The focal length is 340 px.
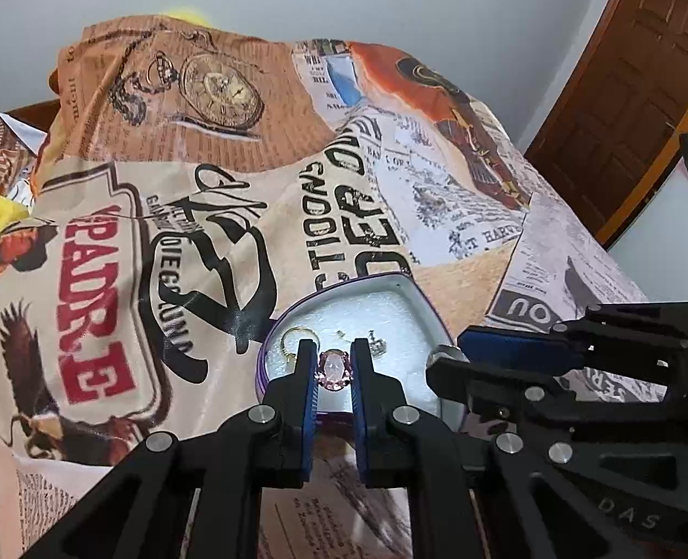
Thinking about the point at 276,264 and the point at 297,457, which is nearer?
the point at 297,457

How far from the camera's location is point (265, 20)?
0.925m

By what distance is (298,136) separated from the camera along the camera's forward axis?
0.418 meters

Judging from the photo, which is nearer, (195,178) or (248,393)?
(248,393)

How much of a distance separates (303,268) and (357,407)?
0.432ft

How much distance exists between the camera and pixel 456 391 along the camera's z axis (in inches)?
4.72

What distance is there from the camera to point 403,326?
0.177m

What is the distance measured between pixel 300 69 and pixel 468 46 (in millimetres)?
1237

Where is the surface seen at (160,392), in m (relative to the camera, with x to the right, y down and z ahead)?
(-0.089, 0.056, 0.140)

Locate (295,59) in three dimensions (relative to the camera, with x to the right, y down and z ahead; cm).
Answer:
(-9.1, -41.7, 53.4)

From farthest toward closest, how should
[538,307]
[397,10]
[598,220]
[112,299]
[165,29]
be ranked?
[598,220] → [397,10] → [165,29] → [538,307] → [112,299]

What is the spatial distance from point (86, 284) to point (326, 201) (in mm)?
173

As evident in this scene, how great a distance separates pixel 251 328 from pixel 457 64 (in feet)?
5.545

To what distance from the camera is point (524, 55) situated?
1345mm

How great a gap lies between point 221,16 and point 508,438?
1326 millimetres

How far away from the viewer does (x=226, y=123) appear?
36.1cm

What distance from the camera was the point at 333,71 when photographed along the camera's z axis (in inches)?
21.65

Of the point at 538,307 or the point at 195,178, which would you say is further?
the point at 195,178

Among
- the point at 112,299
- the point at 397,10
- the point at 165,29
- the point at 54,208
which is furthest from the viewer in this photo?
the point at 397,10

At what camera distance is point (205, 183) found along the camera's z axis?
1.032ft

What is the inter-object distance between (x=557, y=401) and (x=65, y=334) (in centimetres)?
20.3

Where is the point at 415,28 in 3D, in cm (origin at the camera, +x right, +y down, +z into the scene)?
(31.8, -107.4, 111.9)

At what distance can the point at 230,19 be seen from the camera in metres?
0.874
